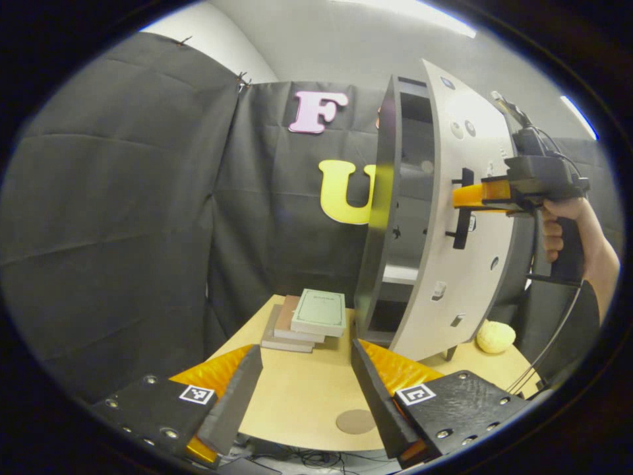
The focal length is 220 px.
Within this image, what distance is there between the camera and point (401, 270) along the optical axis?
1.947ft

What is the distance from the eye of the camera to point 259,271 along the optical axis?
1046mm

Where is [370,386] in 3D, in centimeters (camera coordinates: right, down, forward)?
(3.2, 9.4, 8.7)

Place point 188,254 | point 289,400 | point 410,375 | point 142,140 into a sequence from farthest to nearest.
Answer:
1. point 188,254
2. point 142,140
3. point 289,400
4. point 410,375

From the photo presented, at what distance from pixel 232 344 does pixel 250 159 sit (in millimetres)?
949

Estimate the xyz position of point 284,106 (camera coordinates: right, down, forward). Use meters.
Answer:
(-0.165, -0.825, 0.946)

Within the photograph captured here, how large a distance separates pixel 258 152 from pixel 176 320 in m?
1.041

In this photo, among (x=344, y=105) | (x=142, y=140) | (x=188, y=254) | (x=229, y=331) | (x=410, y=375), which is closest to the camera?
(x=410, y=375)

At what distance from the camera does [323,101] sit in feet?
3.110

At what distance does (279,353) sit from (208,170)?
0.967 m

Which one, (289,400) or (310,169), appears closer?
(289,400)

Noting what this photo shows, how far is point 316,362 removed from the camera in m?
0.569

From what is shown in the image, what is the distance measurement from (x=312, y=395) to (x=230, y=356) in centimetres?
49.8

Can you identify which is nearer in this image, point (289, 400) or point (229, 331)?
point (289, 400)

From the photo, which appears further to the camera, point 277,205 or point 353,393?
point 277,205

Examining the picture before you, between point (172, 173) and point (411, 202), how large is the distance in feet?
3.268

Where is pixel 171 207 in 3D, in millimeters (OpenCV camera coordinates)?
(-614, -149, 736)

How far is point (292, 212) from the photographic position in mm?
985

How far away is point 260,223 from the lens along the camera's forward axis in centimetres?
100.3

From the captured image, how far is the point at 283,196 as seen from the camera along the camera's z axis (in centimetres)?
98.4

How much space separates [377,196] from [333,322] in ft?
1.644

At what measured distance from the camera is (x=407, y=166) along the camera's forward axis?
73.6cm

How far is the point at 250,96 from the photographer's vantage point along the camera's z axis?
93.9cm
